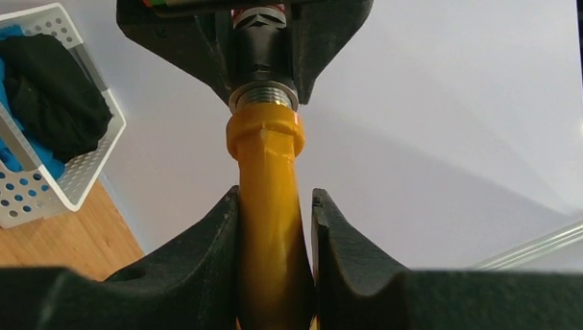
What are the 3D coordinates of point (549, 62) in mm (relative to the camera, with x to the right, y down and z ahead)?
(507, -200, 786)

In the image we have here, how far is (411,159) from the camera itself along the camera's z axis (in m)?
0.828

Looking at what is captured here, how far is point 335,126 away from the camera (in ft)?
2.534

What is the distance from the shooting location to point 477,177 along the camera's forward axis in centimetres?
87.0

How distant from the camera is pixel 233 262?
0.108 metres

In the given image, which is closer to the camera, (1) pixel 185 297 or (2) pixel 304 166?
(1) pixel 185 297

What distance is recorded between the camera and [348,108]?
761 millimetres

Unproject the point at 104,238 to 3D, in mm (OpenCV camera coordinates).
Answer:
(-296, 116, 663)

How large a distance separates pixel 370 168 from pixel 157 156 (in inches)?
15.86

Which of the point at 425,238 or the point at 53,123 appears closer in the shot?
the point at 53,123

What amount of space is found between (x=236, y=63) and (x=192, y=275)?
101 mm

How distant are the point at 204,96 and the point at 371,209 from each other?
0.408 metres

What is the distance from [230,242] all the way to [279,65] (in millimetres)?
76

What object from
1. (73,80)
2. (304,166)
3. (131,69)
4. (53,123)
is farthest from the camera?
(304,166)

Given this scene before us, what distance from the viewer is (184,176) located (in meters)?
0.762

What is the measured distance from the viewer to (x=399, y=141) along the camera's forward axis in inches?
31.74

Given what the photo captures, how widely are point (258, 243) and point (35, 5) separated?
2.209 feet

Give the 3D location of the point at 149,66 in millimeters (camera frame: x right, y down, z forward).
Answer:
(-234, -163, 676)

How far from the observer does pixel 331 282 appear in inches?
2.67

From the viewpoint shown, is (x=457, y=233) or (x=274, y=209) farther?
(x=457, y=233)

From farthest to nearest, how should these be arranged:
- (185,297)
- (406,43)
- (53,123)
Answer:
(406,43), (53,123), (185,297)

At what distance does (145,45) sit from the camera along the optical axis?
122mm

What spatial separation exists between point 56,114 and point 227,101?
1.459 ft
